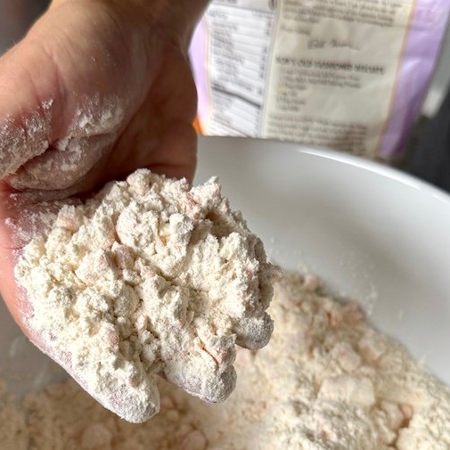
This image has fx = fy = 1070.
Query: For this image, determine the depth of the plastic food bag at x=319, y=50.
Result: 0.594 metres
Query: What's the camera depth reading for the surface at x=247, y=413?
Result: 0.478 metres
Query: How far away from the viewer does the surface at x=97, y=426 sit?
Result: 0.473 metres
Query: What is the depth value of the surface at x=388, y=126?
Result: 0.614 metres
